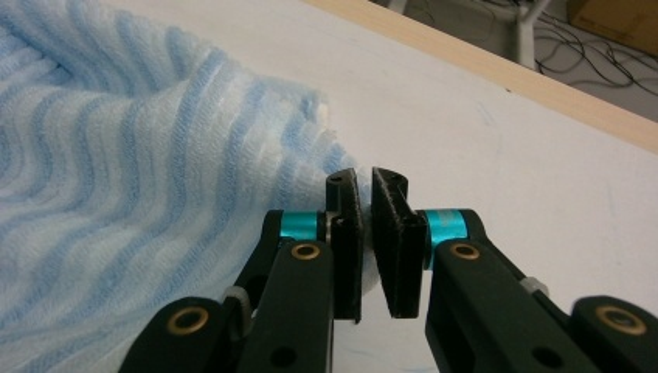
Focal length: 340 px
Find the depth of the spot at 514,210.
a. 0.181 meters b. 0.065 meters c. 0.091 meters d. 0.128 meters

a

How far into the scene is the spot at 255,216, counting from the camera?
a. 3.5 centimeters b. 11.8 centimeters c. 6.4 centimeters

b

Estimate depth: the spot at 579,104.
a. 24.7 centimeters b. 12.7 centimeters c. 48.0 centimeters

a

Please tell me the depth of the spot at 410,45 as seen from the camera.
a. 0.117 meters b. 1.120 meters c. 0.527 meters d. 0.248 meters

d

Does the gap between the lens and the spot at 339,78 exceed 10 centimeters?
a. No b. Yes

b

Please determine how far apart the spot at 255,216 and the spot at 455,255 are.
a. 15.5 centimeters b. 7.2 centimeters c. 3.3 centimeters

b

